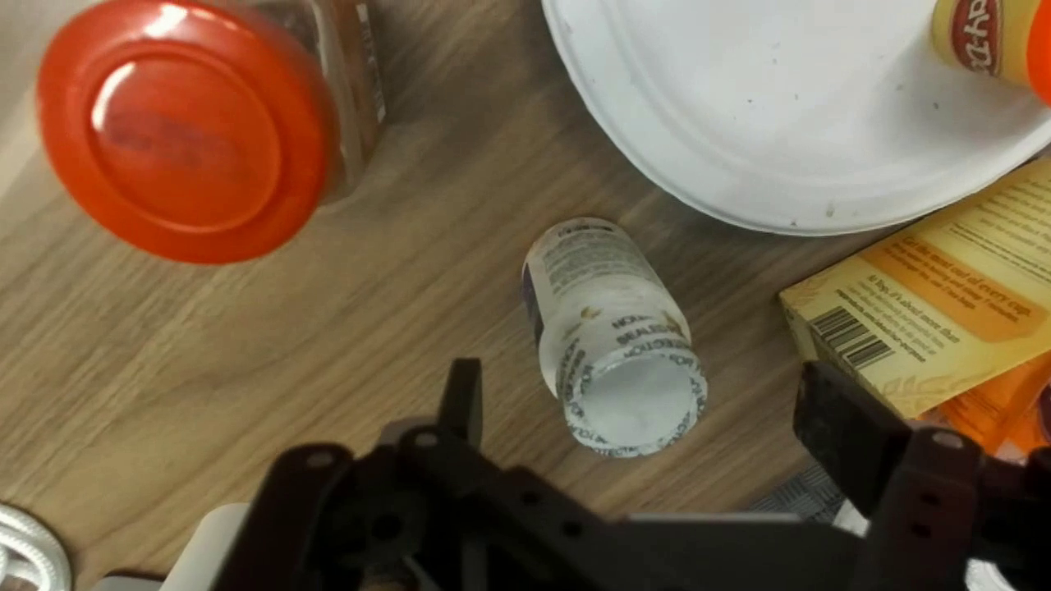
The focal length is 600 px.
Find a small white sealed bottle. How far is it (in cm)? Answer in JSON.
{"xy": [611, 304], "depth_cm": 16.7}
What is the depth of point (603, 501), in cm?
29.7
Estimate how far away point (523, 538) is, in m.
0.083
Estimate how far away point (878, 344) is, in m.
0.203
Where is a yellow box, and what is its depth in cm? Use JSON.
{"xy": [935, 288], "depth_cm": 20.8}
